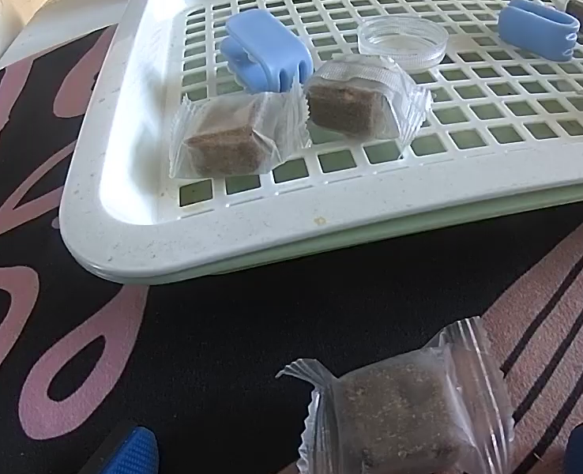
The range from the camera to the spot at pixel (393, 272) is 5.5 inches.
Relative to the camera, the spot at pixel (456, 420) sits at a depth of 4.1 inches.
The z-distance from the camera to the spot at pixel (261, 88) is 7.2 inches.
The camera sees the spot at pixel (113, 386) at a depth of 5.0 inches.
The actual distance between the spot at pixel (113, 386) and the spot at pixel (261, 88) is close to 4.7 inches.
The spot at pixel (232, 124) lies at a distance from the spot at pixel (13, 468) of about 4.8 inches.
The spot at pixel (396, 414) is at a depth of 4.2 inches.
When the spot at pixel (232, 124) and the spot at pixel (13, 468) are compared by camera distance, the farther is the spot at pixel (232, 124).
